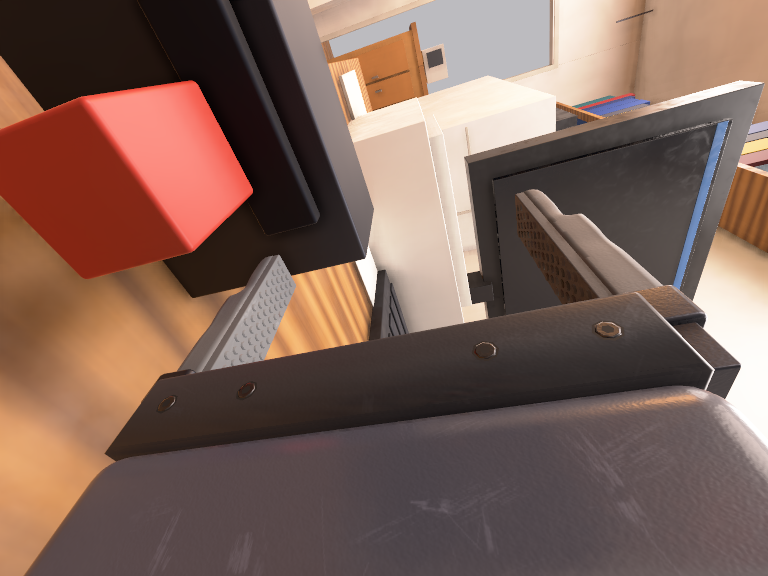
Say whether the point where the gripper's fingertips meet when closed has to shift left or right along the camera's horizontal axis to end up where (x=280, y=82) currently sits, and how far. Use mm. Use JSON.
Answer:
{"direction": "left", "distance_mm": 49}

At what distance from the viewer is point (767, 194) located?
1.229 metres

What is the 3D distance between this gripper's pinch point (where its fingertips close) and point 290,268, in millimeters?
73

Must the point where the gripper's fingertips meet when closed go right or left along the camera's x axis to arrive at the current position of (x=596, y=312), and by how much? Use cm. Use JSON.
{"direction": "right", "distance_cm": 3.4}

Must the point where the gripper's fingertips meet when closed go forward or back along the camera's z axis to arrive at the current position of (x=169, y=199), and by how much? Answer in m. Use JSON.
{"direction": "back", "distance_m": 0.057}

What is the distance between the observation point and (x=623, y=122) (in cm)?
69.3

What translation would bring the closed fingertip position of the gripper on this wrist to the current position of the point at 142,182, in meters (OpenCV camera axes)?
(-0.072, -0.009, -0.064)

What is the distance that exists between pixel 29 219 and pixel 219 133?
0.216 feet

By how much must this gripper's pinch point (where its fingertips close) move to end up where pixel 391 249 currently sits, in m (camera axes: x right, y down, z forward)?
(0.012, -0.065, 0.571)

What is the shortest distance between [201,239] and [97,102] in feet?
0.137

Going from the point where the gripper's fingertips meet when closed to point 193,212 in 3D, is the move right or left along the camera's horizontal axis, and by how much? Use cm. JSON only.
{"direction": "left", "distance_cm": 6.7}

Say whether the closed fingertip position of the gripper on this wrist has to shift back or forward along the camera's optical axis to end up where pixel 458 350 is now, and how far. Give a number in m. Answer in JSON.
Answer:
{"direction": "back", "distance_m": 0.092}

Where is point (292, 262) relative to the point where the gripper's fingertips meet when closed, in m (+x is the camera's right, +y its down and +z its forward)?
(-0.059, 0.006, 0.037)

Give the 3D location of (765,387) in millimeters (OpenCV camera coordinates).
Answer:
(1075, 280, 920)

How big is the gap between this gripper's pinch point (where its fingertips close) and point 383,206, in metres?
0.533

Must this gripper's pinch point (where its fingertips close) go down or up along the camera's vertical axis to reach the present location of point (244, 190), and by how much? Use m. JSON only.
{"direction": "up", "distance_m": 0.021}

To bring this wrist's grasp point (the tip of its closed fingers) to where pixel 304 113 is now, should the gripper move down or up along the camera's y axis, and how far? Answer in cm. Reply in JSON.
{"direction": "up", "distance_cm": 5.7}

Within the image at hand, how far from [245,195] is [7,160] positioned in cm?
6.6

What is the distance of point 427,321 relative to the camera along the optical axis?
0.847m

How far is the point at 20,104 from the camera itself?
78.5 cm
